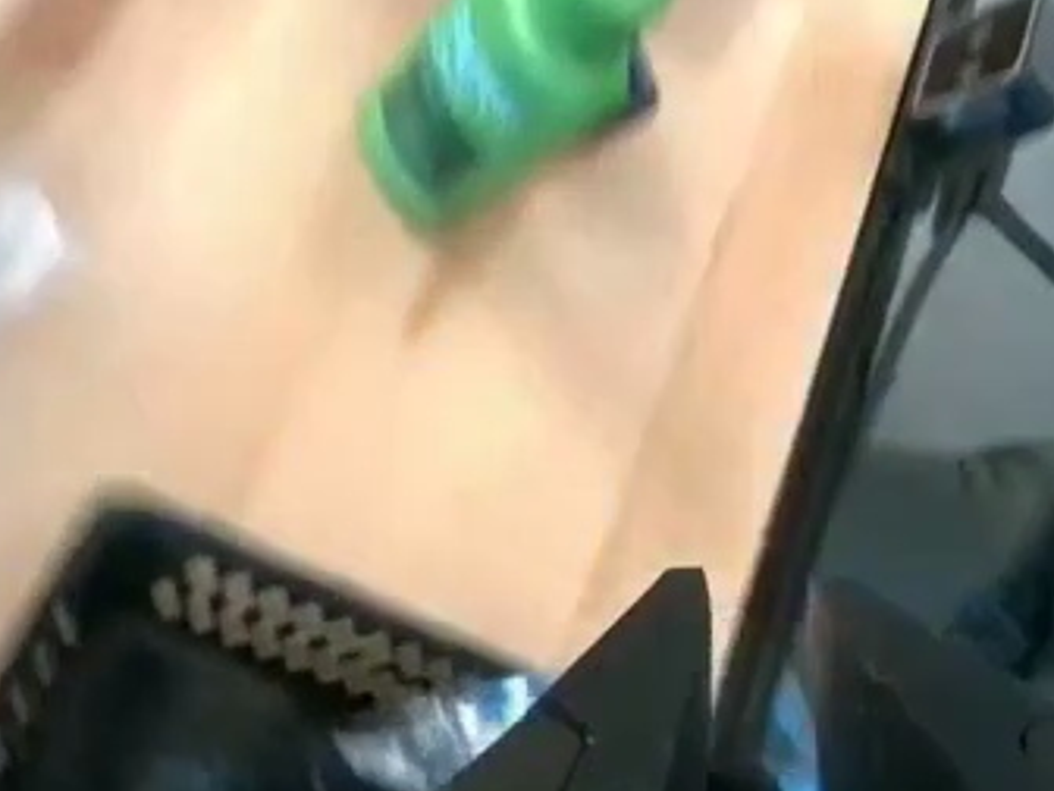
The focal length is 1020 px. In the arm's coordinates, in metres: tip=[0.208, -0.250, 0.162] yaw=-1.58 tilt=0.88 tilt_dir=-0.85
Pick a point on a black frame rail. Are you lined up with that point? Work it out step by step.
Black frame rail: at (857, 406)
Spot straight below the gripper: (297, 626)
Offset right in the image ≈ 0.190 m
Offset up in the image ≈ 0.074 m
Image right, in the arm's axes = (cos(yaw), sin(yaw)) = (cos(-1.58), sin(-1.58)) = (-0.009, -1.000)
Image up, in the arm's axes = (-sin(yaw), cos(yaw)) = (1.000, -0.009)
Move = offset right × image right + offset up × image up = 0.190 × (-0.009, -1.000) + 0.074 × (1.000, -0.009) = (0.072, -0.191) m
New position = tip + move = (0.208, -0.250) + (0.072, -0.191) = (0.280, -0.441) m
Distance to move = √(0.072² + (-0.191)²) = 0.204 m
Lined up (within 0.02 m)? 0.204 ≥ 0.02, so no
